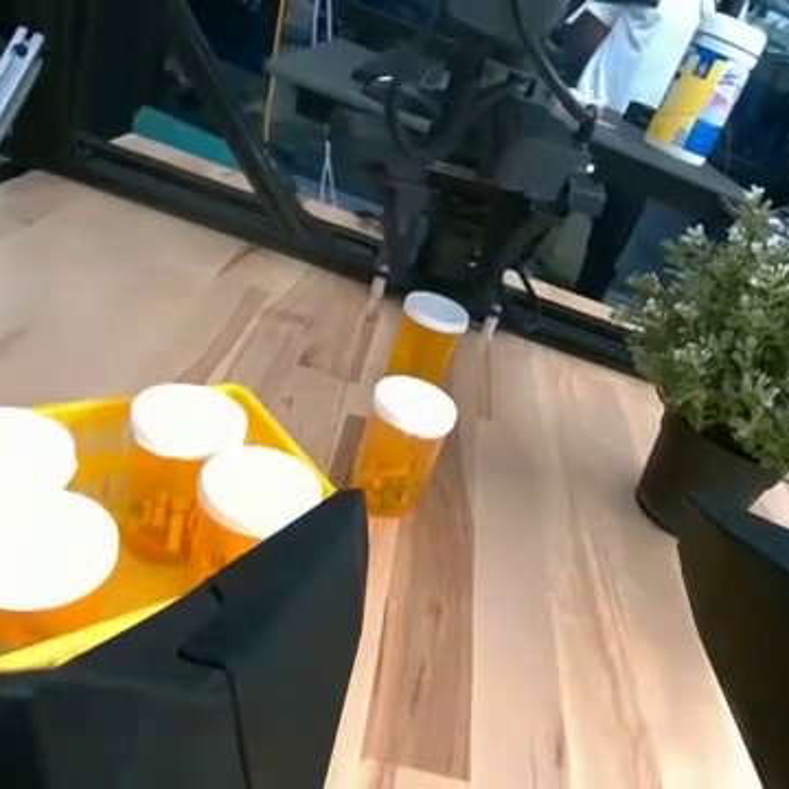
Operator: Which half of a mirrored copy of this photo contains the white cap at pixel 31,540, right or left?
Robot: right
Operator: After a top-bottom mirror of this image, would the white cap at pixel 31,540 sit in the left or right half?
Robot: left
